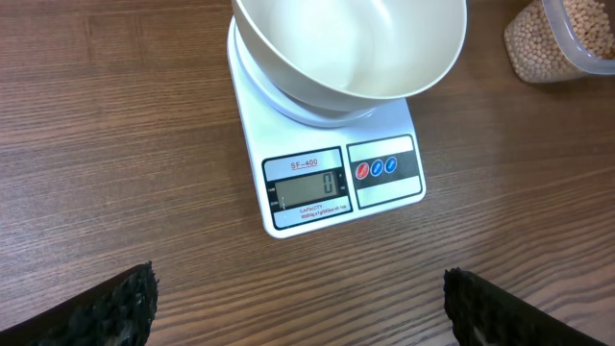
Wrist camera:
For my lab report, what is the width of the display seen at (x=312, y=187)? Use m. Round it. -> 0.02m
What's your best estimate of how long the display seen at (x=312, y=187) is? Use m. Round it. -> 0.05m
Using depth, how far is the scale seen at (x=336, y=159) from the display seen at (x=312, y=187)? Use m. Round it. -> 0.03m
